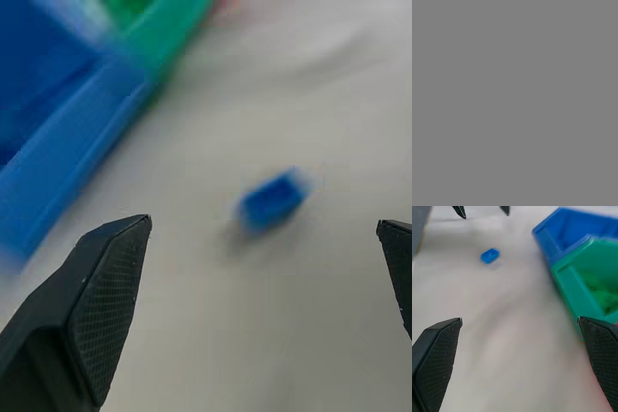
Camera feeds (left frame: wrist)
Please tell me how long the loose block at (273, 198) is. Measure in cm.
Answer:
I make the loose block at (273, 198) about 3.9 cm.
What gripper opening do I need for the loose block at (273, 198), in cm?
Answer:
About 2.2 cm.
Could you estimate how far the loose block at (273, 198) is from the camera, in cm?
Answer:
It's about 16.4 cm away.
